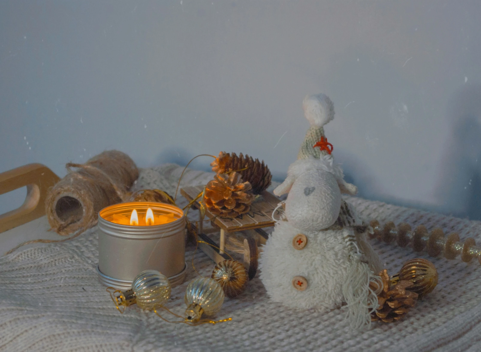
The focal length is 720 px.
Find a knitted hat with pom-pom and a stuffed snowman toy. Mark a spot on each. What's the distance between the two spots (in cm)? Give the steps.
Knitted hat with pom-pom: pixel (317, 121), depth ~ 50.7 cm
Stuffed snowman toy: pixel (319, 232), depth ~ 49.8 cm
Difference across the image ~ 7.7 cm
Depth difference = 50.7 - 49.8 = 0.9 cm
Total distance = sqrt(difference across the image**2 + depth difference**2) = sqrt(7.7**2 + 0.9**2) = 7.8 cm
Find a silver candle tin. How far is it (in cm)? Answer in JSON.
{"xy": [140, 245], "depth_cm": 52.8}
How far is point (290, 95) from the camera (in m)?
0.77
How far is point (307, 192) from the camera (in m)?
0.48
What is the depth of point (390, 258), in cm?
61.1
